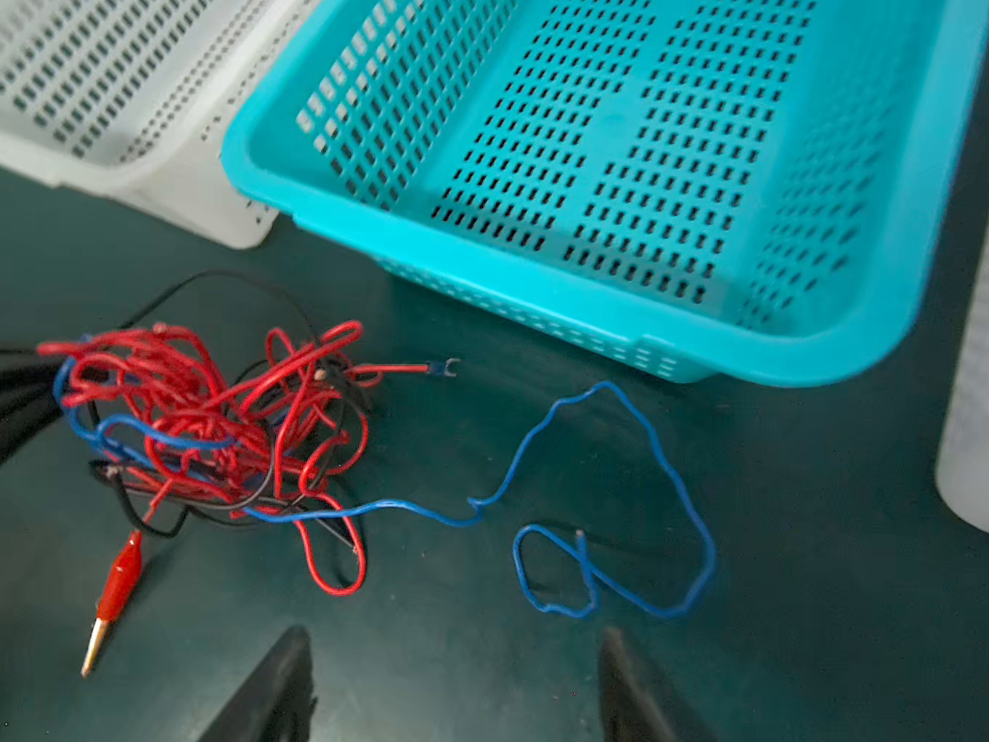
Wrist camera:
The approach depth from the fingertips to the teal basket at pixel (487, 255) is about 104 mm.
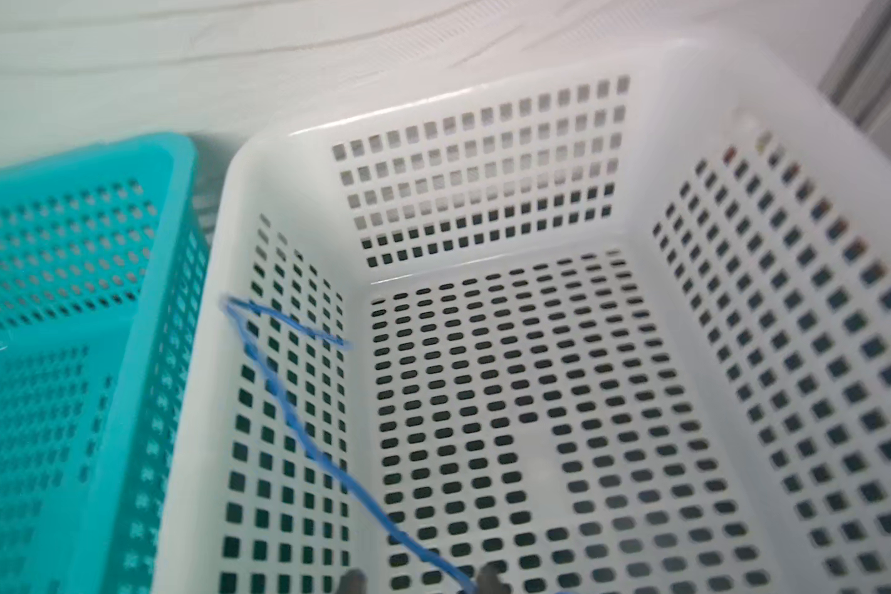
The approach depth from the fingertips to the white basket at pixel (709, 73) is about 181 mm.
